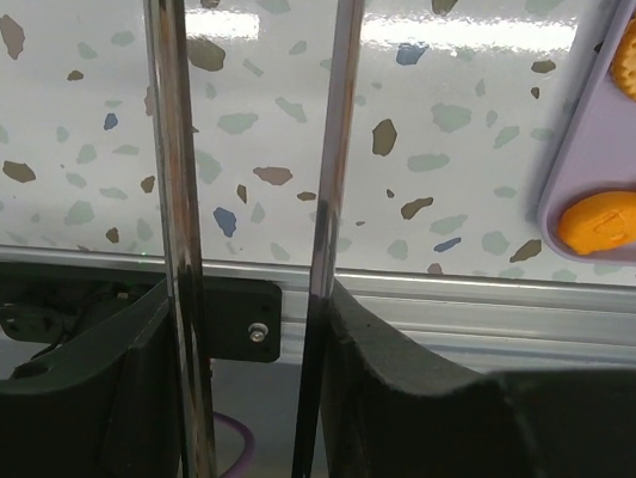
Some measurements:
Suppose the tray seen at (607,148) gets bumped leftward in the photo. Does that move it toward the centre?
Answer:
yes
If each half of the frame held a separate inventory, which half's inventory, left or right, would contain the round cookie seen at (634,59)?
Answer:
right
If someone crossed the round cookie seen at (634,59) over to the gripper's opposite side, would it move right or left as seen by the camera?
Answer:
left
